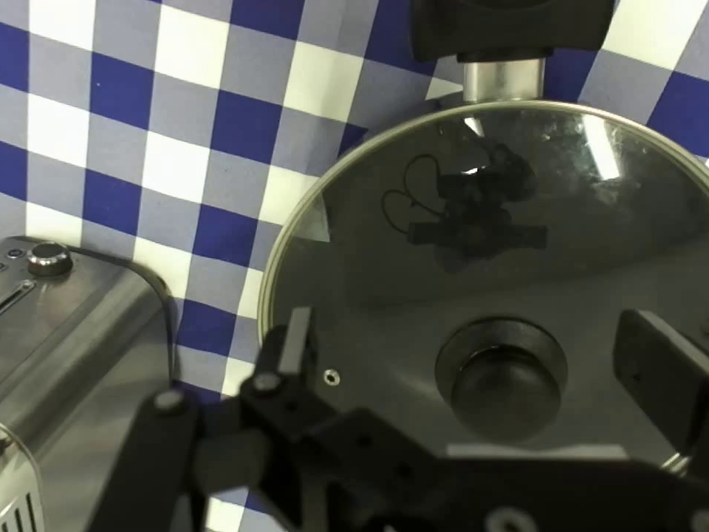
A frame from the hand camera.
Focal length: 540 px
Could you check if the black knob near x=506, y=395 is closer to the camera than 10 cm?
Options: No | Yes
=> No
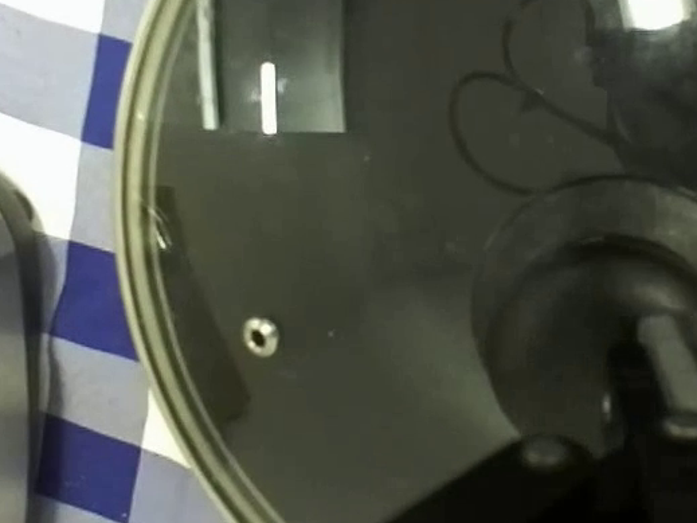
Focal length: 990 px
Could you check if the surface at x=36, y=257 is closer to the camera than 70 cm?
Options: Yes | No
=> Yes
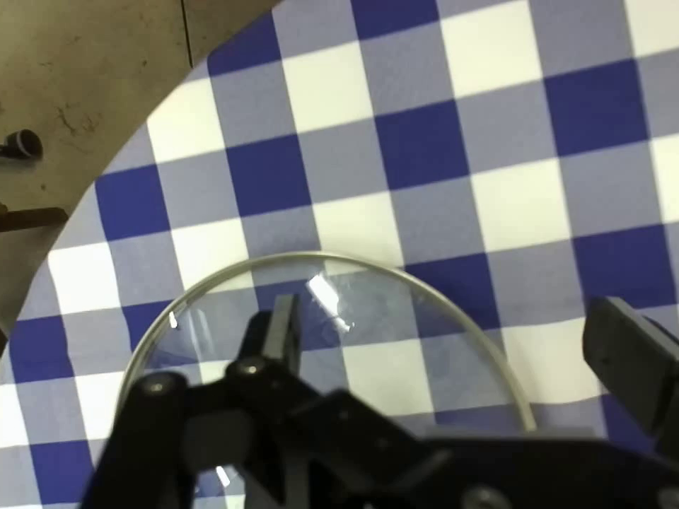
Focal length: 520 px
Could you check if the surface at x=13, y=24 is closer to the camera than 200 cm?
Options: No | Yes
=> Yes
